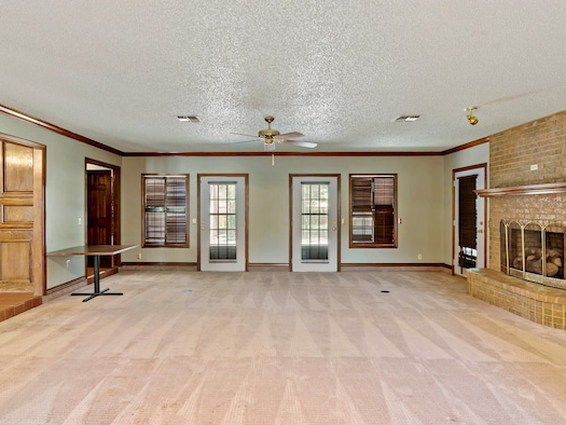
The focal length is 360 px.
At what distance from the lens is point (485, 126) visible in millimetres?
5405

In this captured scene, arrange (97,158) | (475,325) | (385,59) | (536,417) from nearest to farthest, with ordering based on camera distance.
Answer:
(536,417)
(385,59)
(475,325)
(97,158)

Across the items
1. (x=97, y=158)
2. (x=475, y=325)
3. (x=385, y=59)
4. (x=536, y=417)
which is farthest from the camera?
(x=97, y=158)

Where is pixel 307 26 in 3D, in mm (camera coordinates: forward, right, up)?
(2379, 158, 1203)

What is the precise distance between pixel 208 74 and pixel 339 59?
1.14 m

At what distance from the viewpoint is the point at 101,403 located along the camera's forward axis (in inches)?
95.1

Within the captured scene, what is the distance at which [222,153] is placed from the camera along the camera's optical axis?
7653mm

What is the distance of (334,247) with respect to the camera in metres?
7.73

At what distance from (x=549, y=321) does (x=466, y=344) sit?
4.43 feet

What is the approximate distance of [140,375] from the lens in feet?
9.26

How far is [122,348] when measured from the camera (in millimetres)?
3371

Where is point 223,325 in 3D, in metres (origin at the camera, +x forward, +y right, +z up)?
(4.11, -0.68, -1.29)

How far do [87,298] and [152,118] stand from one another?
9.24 ft

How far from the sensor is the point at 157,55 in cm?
281

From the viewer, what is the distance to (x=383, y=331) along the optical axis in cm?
394

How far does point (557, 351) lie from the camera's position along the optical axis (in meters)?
3.45

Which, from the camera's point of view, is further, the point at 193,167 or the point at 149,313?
the point at 193,167

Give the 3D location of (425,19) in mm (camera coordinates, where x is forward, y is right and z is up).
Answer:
(2334, 891, 1208)

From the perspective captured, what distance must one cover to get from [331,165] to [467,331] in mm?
4532

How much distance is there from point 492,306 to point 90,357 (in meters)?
4.91

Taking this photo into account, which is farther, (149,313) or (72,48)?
(149,313)

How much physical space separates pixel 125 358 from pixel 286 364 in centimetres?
142

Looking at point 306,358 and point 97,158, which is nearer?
point 306,358
